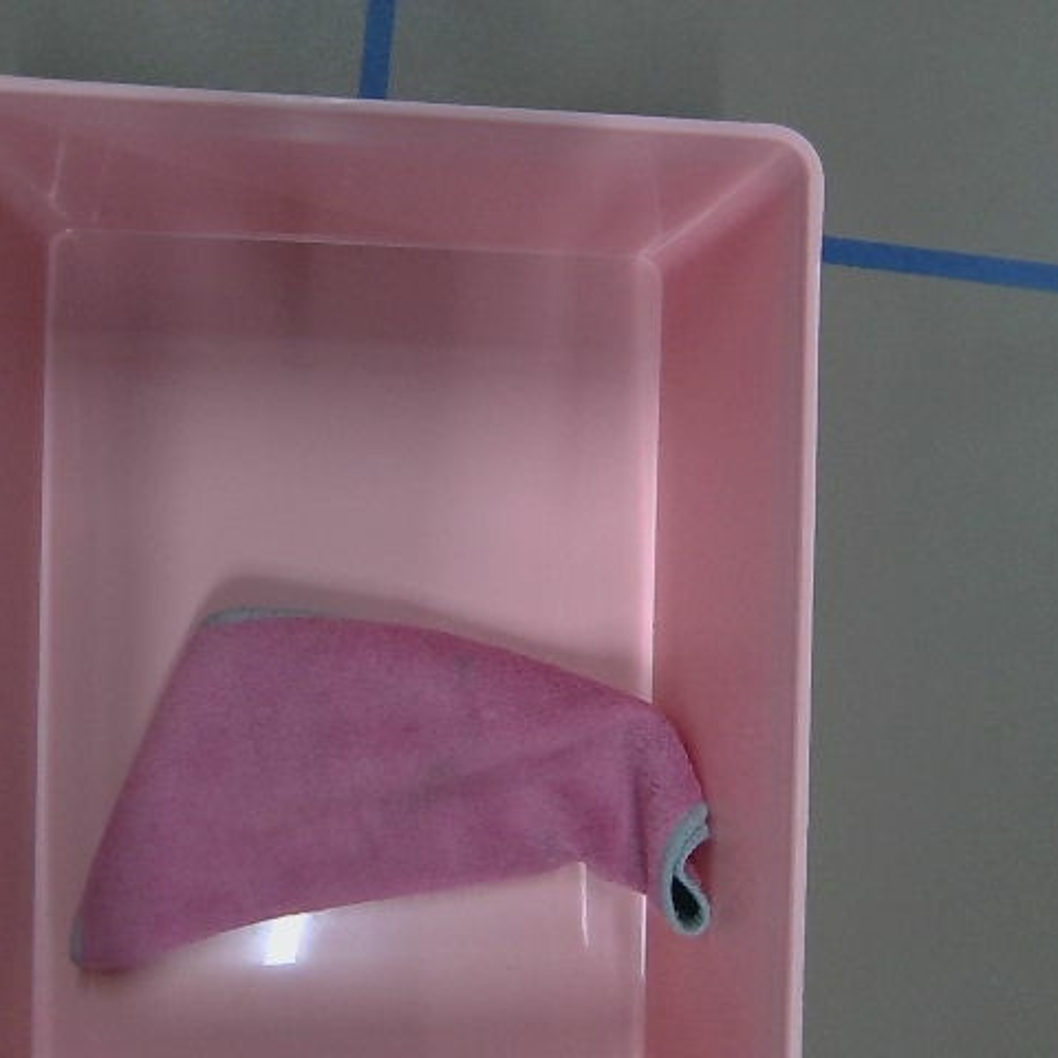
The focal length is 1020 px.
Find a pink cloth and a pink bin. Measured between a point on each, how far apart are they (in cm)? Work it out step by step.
Pink cloth: pixel (327, 761), depth ~ 35.2 cm
Pink bin: pixel (466, 369), depth ~ 37.2 cm
Gap in the image plane ~ 14.7 cm
Depth gap = 37.2 - 35.2 = 2.0 cm
Total distance = sqrt(gap in the image plane**2 + depth gap**2) = sqrt(14.7**2 + 2.0**2) = 14.8 cm
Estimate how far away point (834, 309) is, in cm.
38.8
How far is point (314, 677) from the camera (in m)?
0.352
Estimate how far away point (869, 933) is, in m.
0.393
